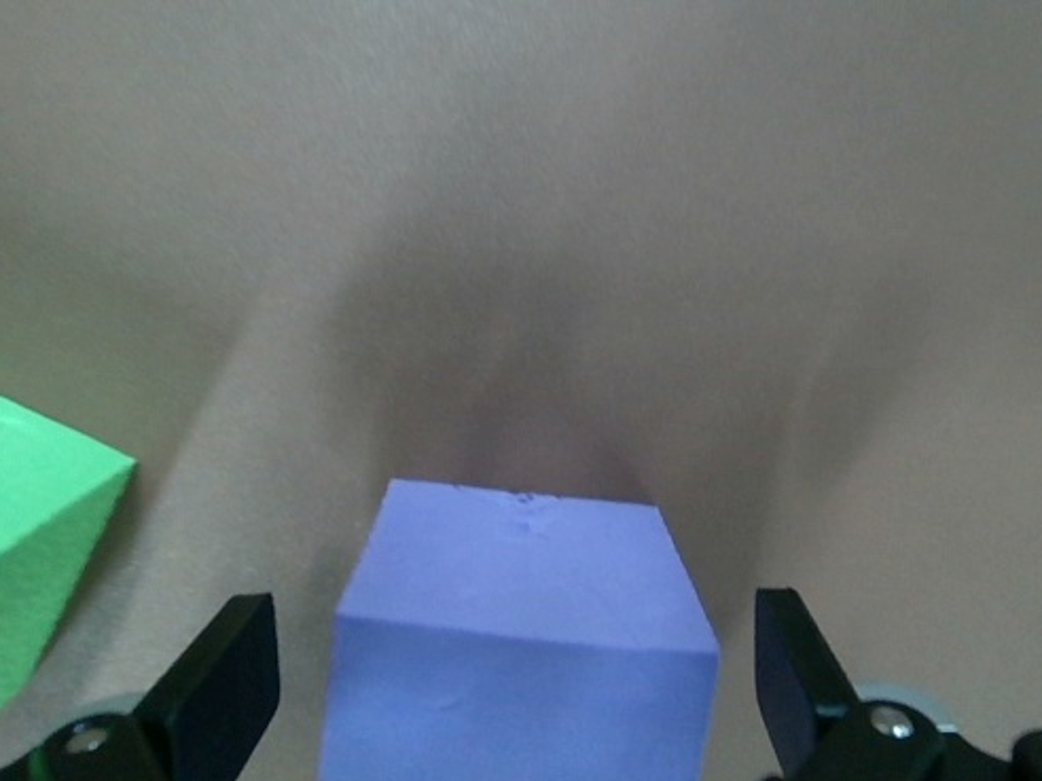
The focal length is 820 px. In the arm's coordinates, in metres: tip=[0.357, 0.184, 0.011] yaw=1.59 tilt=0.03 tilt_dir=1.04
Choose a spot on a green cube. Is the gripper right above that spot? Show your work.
Green cube: at (3, 496)
Spot straight below the gripper: (516, 606)
Offset right in the image ≈ -0.090 m
Offset up in the image ≈ 0.030 m
Image right, in the arm's axes = (cos(yaw), sin(yaw)) = (cos(1.59), sin(1.59)) = (-0.019, 1.000)
Image up, in the arm's axes = (-sin(yaw), cos(yaw)) = (-1.000, -0.019)
Move = offset right · image right + offset up · image up = -0.090 · (-0.019, 1.000) + 0.030 · (-1.000, -0.019) = (-0.028, -0.091) m
Target = tip + move = (0.357, 0.184) + (-0.028, -0.091) = (0.329, 0.093) m
Length of the move = √((-0.028)² + (-0.091)²) = 0.095 m
Lined up (within 0.02 m)? 0.095 ≥ 0.02, so no
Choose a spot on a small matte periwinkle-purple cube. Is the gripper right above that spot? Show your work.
Small matte periwinkle-purple cube: at (526, 659)
Spot straight below the gripper: (516, 606)
Offset right in the image ≈ 0.003 m
Offset up in the image ≈ 0.012 m, after correcting for the viewing angle (in raw pixels, the point is below the landing spot)
Image right, in the arm's axes = (cos(yaw), sin(yaw)) = (cos(1.59), sin(1.59)) = (-0.019, 1.000)
Image up, in the arm's axes = (-sin(yaw), cos(yaw)) = (-1.000, -0.019)
Move = offset right · image right + offset up · image up = 0.003 · (-0.019, 1.000) + 0.012 · (-1.000, -0.019) = (-0.012, 0.003) m
Target = tip + move = (0.357, 0.184) + (-0.012, 0.003) = (0.345, 0.187) m
Length of the move = √((-0.012)² + 0.003²) = 0.012 m
Lined up (within 0.02 m)? 0.012 < 0.02, so yes
